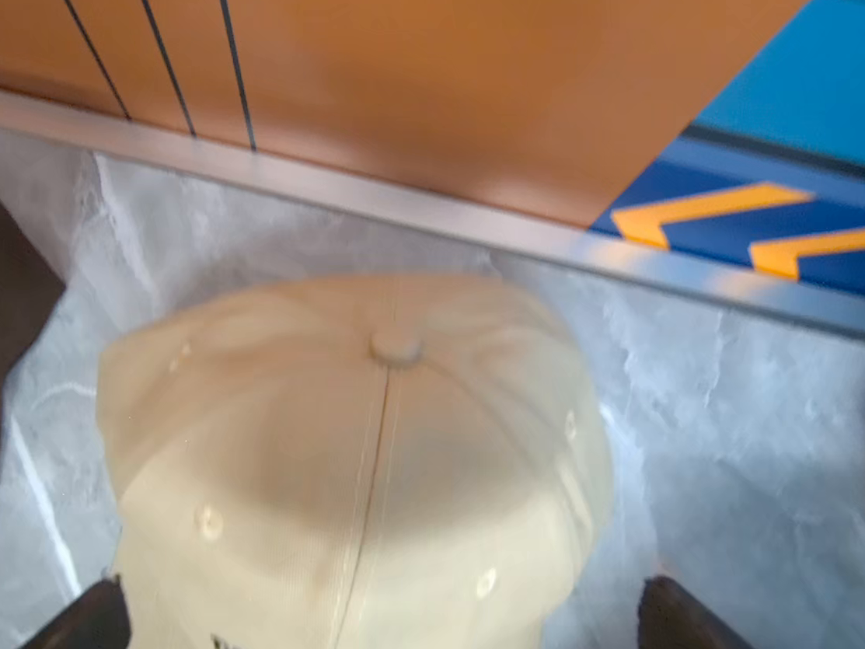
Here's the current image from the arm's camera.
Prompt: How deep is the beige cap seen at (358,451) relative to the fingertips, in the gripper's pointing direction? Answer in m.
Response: 0.049

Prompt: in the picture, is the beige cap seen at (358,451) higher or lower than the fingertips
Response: higher

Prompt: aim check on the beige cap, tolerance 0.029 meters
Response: yes

